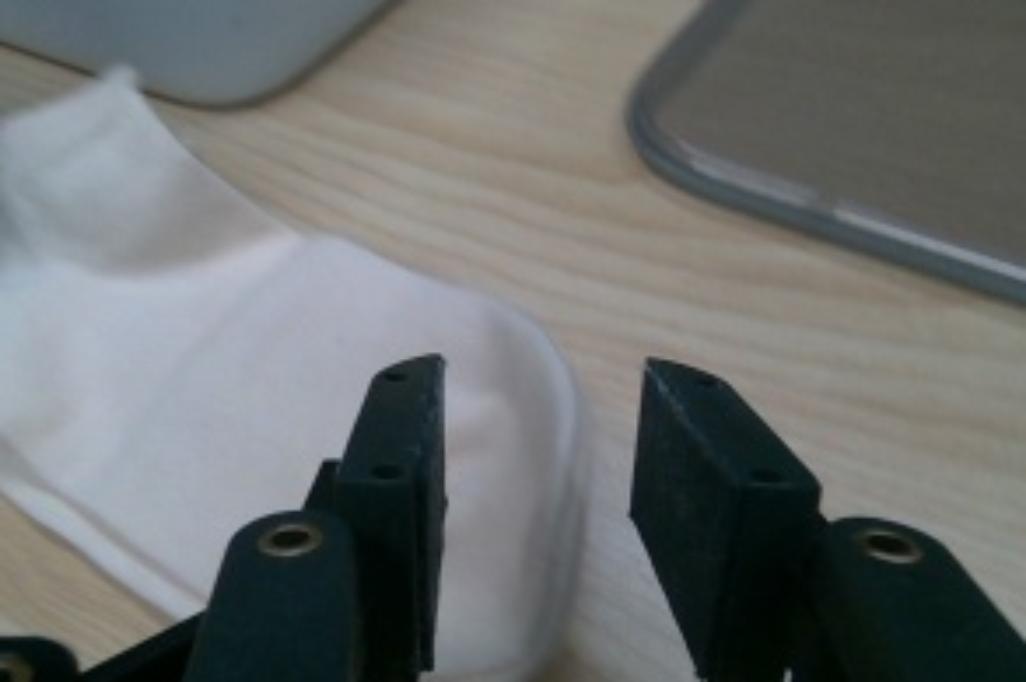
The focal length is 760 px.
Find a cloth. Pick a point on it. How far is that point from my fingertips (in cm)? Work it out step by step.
Where the fingertips would meet: pixel (538, 439), depth ≈ 11.2 cm
Cloth: pixel (138, 361), depth ≈ 17.1 cm
Forward = object depth − fingertip depth = 17.1 − 11.2 = 5.9 cm
Right of the fingertips ≈ -8.5 cm
Down from the fingertips ≈ -1.4 cm
Distance = √(forward² + right² + down²) = √(5.9² + (-8.5)² + (-1.4)²) = 10.4 cm
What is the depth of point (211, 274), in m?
0.180
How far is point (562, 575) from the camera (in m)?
0.139
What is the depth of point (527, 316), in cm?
17.2
